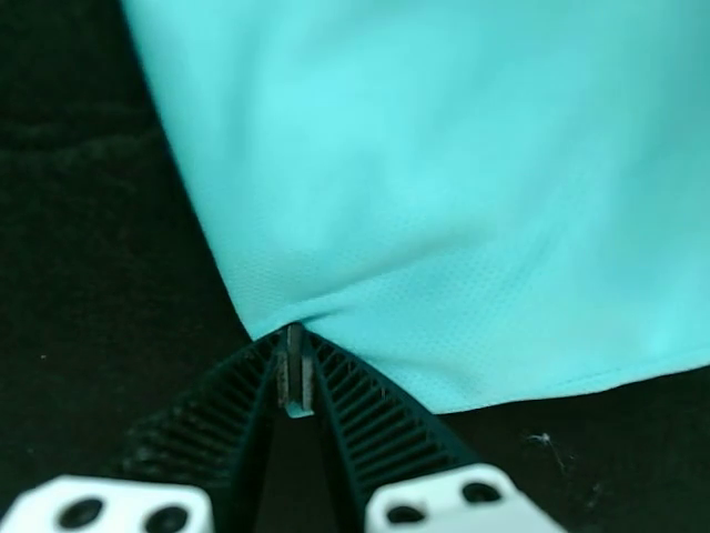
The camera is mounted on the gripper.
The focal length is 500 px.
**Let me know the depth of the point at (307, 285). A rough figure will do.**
0.13 meters

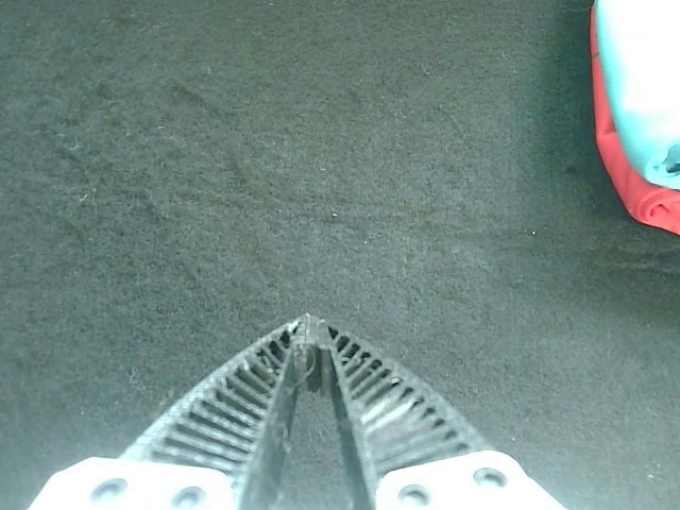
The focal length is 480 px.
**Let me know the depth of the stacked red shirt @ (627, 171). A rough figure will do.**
0.18 meters

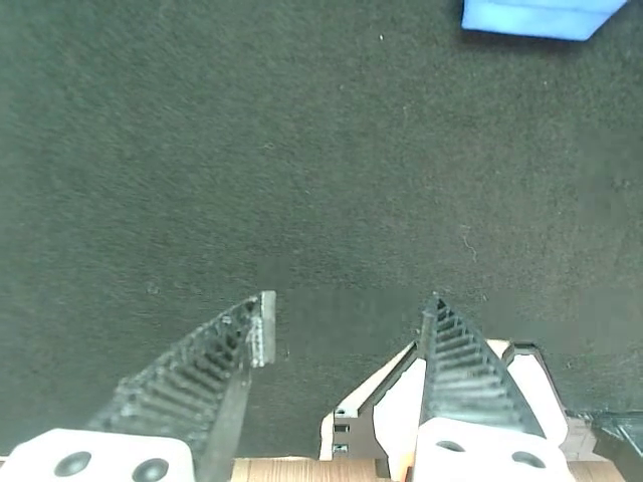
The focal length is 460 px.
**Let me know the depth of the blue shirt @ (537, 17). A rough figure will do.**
0.19 meters

